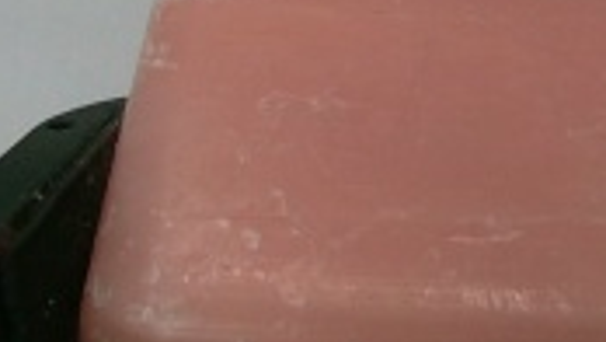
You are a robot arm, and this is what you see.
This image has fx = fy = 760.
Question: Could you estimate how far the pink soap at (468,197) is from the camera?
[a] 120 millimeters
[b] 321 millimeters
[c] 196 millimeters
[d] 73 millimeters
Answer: d

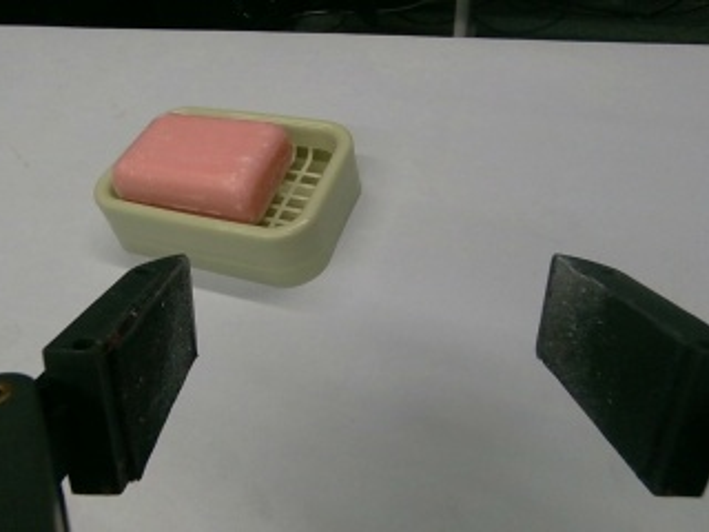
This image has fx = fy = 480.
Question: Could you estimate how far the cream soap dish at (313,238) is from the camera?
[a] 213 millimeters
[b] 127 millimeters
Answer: a

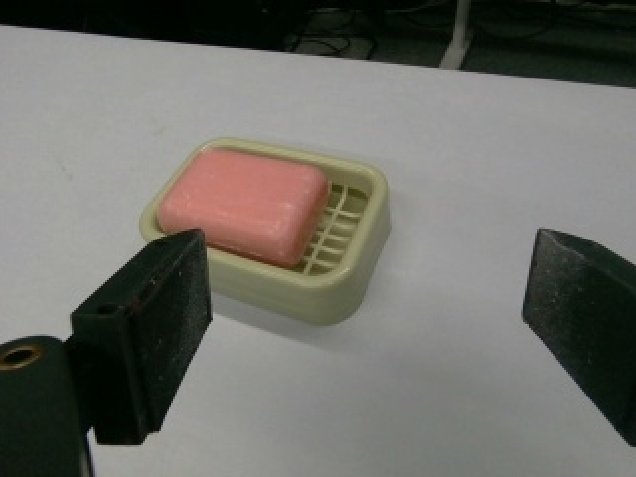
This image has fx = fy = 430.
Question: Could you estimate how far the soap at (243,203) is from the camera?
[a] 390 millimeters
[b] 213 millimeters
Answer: b

